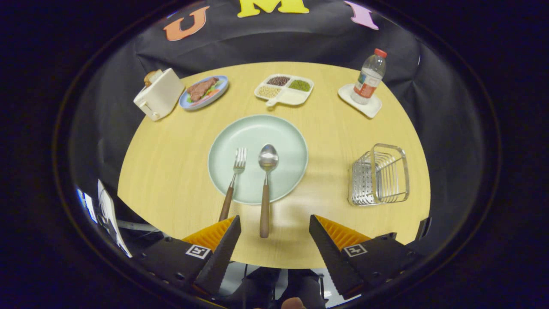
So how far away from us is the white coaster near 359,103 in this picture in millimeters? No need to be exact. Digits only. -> 347
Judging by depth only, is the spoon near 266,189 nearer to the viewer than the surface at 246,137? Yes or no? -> yes
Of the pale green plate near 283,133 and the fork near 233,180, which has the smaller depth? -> fork
